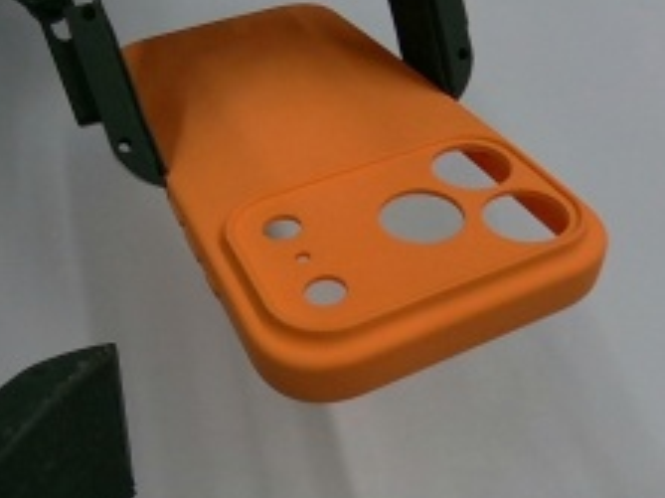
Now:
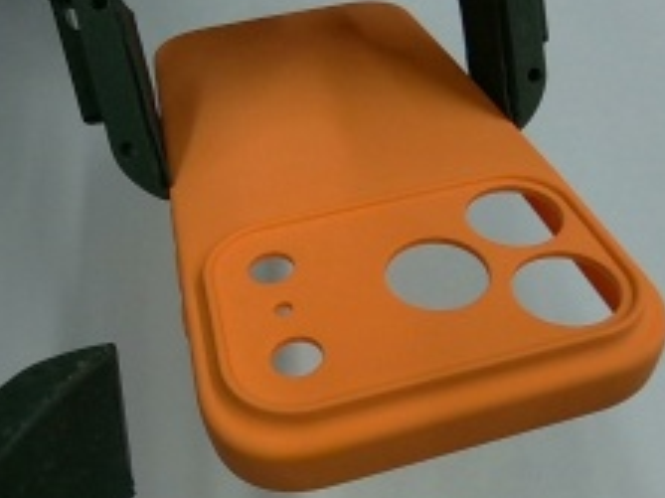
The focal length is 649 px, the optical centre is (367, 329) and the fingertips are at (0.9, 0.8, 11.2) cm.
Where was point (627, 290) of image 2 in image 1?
[573, 213]
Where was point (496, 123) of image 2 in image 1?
[437, 96]
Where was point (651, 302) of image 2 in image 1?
[592, 220]
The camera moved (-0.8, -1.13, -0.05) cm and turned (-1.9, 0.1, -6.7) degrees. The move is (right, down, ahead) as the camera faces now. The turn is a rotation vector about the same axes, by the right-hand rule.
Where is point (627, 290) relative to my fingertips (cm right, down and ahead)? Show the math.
Match in image 1: (573, 213)
Lens distortion: small
With the camera's turn undone = (573, 213) rotated by (1.9, -0.1, 6.7) degrees = (586, 216)
Parallax in y = 216 - 290 = -74 px
Pixels from centre = 216 - 329 = -113 px
Depth = (focal length * move down - pixels from centre * move ahead) / parallax = (649 * (-1.13) - (-113) * (-0.05)) / (-74) = (-733.37 - 5.65) / (-74) = -739.02 / (-74) = 10.0 cm
Right of the camera = (x - centre x) * depth / focal length = (627 - 367) * 10.0 / 649 = 4.0 cm
Down from the camera = (y - centre y) * depth / focal length = (290 - 329) * 10.0 / 649 = -0.6 cm
Offset = (right, down, depth) - fingertips = (4.0, -0.6, 10.0) - (0.9, 0.8, 11.2) = (3.1, -1.4, -1.2) cm
Would closing now pinch that exact spot? maybe
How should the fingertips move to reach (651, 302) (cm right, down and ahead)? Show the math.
Match in image 1: (592, 220)
Lens distortion: small
With the camera's turn undone = (592, 220) rotated by (1.9, -0.1, 6.7) degrees = (604, 225)
Parallax in y = 225 - 302 = -77 px
Pixels from centre = 225 - 329 = -104 px
Depth = (focal length * move down - pixels from centre * move ahead) / parallax = (649 * (-1.13) - (-104) * (-0.05)) / (-77) = (-733.37 - 5.2) / (-77) = -738.57 / (-77) = 9.6 cm
Right of the camera = (x - centre x) * depth / focal length = (651 - 367) * 9.6 / 649 = 4.2 cm
Down from the camera = (y - centre y) * depth / focal length = (302 - 329) * 9.6 / 649 = -0.4 cm
Offset = (right, down, depth) - fingertips = (4.2, -0.4, 9.6) - (0.9, 0.8, 11.2) = (3.3, -1.2, -1.6) cm
Would closing now pinch that exact spot? maybe
